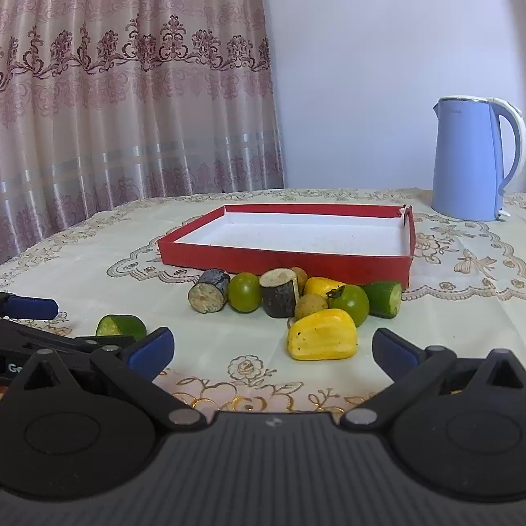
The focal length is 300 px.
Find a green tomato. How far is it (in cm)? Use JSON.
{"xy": [349, 303], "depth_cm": 22.8}
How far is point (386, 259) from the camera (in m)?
0.274
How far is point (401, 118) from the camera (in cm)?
105.7
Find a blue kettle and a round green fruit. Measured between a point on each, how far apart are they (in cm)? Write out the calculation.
Blue kettle: at (469, 162), depth ≈ 43.7 cm
Round green fruit: at (244, 293), depth ≈ 27.0 cm
Offset in the image plane ≈ 42.9 cm
Depth offset = 43.7 − 27.0 = 16.7 cm
Straight-line distance = √(offset in the image plane² + depth offset²) = √(42.9² + 16.7²) = 46.0 cm
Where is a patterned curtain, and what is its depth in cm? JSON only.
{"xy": [100, 121], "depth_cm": 88.8}
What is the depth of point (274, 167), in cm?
151.6
